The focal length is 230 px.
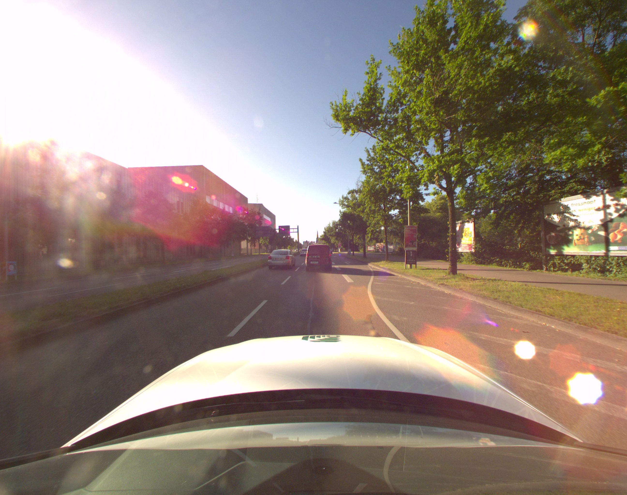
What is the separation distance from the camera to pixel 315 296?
7297 millimetres

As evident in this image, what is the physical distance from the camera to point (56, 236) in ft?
56.8

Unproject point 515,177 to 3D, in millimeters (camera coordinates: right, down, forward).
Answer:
(12933, -4403, 15324)

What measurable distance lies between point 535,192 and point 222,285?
1716 centimetres

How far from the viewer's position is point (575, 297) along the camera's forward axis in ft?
19.8

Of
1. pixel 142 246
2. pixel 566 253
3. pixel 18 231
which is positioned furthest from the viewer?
pixel 142 246

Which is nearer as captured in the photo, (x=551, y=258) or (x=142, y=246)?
(x=551, y=258)

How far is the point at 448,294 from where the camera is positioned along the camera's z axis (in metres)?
7.31

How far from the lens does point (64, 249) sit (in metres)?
24.9

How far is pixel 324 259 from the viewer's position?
14.8 metres

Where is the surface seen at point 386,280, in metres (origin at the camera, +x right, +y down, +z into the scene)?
(3.10, 1.54, 10.59)

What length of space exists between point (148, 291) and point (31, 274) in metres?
21.2

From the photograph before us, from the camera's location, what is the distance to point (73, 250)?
25834 millimetres

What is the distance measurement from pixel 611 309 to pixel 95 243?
4048cm

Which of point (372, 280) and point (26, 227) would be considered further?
point (26, 227)

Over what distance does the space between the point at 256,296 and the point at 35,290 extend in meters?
11.2

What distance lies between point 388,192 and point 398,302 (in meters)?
12.9

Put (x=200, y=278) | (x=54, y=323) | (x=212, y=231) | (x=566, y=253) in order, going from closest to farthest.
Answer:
(x=54, y=323)
(x=200, y=278)
(x=566, y=253)
(x=212, y=231)

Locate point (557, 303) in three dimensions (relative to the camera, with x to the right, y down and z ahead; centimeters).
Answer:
(560, 132, 548)

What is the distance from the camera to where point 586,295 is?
20.0ft

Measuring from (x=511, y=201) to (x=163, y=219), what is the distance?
36.7m

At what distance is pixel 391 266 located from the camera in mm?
16060

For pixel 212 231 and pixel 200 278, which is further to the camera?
pixel 212 231
